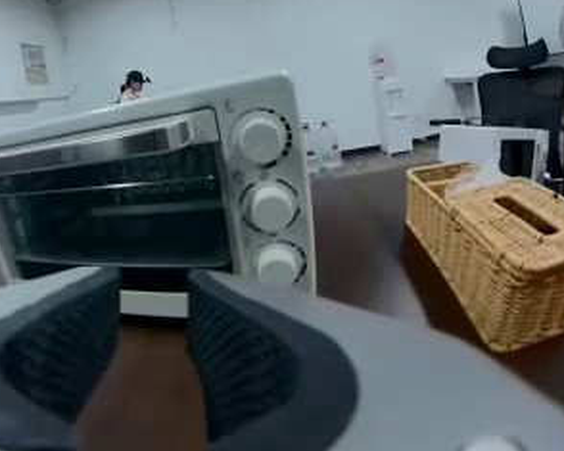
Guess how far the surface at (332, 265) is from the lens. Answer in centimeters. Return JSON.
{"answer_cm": 46.3}
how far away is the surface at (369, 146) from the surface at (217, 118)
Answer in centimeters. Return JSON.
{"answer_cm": 376.5}
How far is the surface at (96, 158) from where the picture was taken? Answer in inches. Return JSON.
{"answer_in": 8.2}
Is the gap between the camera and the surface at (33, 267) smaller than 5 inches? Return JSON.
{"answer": false}
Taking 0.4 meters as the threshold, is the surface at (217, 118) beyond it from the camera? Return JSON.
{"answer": false}
